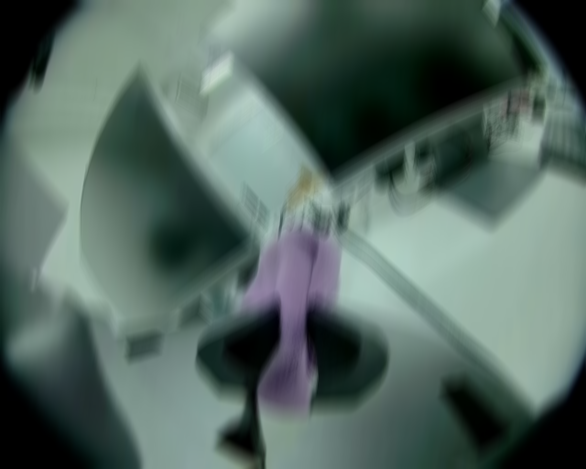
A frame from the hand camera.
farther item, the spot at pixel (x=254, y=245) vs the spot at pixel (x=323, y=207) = spot at pixel (x=323, y=207)
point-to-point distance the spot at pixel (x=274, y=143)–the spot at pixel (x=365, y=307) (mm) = 2776
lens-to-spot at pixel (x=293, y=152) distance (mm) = 2350
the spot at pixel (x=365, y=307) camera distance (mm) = 146
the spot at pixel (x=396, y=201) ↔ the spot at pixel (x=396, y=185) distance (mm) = 101
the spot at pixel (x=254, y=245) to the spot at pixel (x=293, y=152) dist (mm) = 2692
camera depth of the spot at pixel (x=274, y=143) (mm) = 2271
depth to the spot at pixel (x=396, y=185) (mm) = 273
